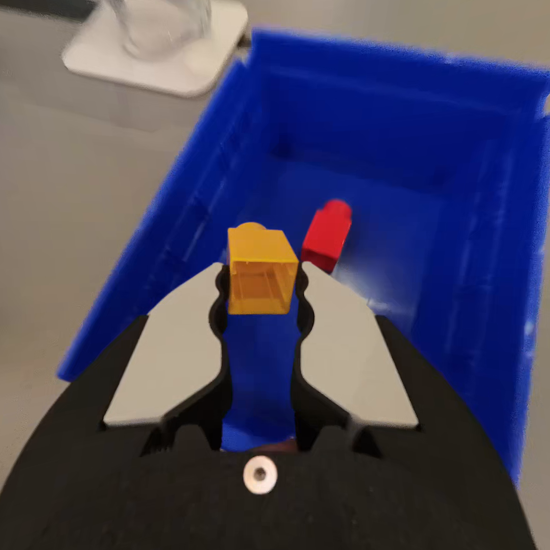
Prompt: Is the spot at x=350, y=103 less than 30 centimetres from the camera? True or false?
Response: true

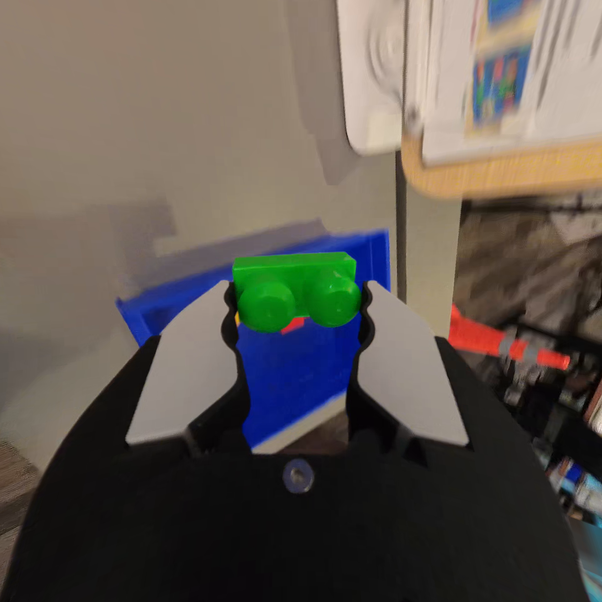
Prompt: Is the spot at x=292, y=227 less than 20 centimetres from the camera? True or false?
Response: false

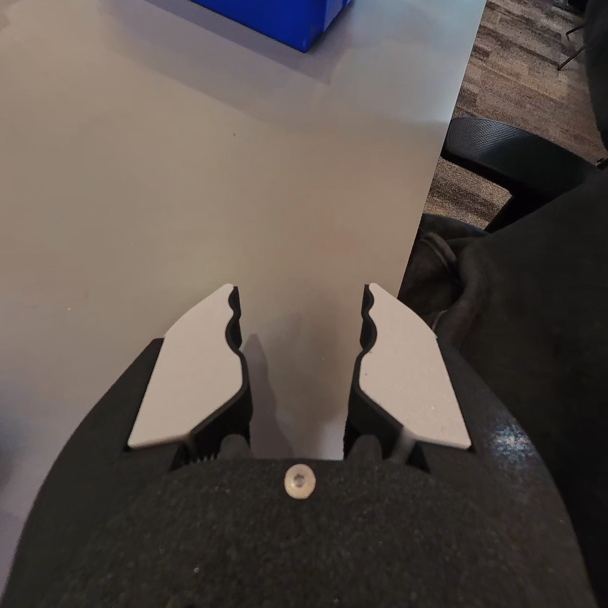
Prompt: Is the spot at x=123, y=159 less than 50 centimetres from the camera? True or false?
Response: true

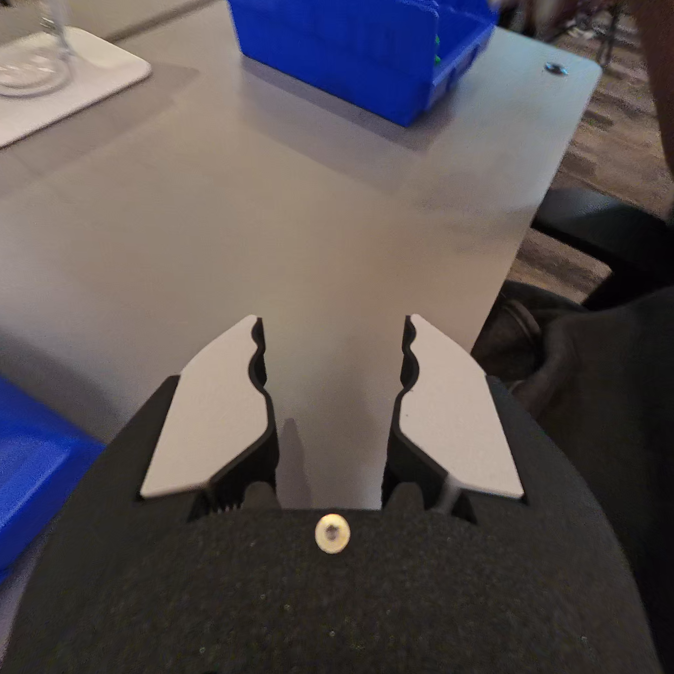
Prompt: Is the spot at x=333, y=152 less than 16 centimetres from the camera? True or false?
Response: false

